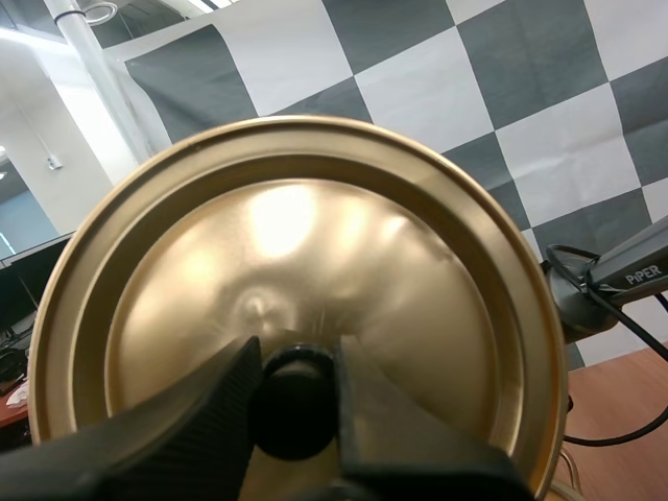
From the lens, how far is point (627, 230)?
58.8cm

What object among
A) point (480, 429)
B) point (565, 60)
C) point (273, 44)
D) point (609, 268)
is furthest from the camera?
point (273, 44)

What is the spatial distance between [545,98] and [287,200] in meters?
0.549

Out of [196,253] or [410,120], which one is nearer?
[196,253]

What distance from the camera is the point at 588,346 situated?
0.626 meters

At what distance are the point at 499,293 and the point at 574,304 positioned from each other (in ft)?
0.865

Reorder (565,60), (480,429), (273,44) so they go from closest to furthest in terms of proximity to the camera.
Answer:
1. (480,429)
2. (565,60)
3. (273,44)

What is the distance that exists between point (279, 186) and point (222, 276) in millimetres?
39

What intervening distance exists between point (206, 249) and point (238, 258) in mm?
13

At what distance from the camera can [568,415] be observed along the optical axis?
1.839 feet

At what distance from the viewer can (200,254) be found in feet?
0.479

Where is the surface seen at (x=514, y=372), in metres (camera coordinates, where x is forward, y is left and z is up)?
(0.139, -0.060, -0.042)

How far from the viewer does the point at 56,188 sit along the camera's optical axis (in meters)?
3.634

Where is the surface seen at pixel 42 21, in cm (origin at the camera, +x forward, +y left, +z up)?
(320.8, 238.1, 181.9)

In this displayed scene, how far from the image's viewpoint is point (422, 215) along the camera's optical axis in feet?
0.487

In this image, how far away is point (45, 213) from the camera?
3771 millimetres

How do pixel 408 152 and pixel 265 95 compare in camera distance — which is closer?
pixel 408 152

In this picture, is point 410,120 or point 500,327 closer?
point 500,327

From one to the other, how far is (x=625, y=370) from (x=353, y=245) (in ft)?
2.064

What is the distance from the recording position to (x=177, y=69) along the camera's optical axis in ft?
2.015

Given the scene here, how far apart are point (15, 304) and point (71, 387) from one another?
326.6 cm

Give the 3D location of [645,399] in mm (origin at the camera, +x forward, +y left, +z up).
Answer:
(532, -403, -198)

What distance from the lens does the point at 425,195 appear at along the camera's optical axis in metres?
0.144
